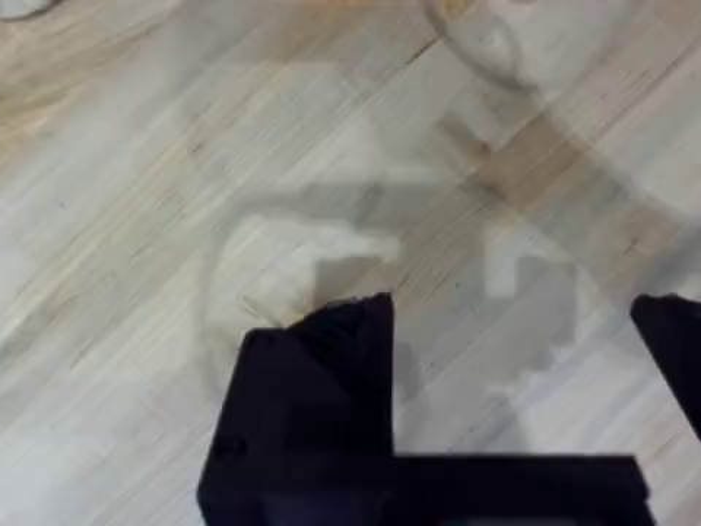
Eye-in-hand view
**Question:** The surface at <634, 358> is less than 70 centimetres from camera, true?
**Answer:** yes

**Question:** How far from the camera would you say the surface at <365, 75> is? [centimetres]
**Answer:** 38.6 centimetres

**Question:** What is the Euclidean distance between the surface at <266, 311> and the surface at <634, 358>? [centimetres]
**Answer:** 27.4 centimetres

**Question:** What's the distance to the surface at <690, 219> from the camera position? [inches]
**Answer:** 14.9 inches

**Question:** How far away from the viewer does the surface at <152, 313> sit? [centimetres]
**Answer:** 39.1 centimetres

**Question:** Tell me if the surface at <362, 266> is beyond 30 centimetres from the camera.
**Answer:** yes

